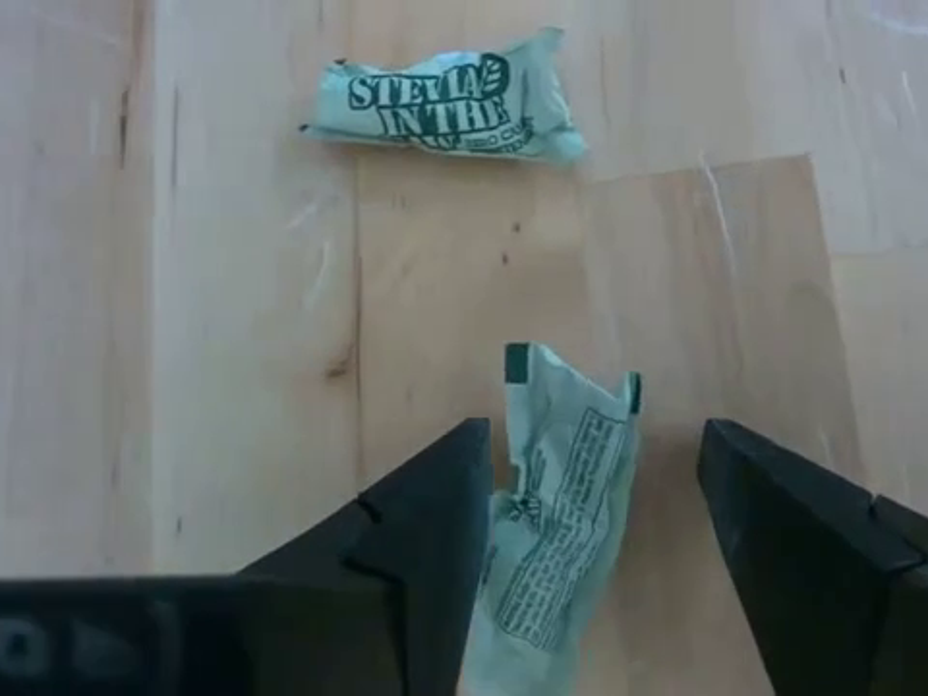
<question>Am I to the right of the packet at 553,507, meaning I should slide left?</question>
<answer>Yes.</answer>
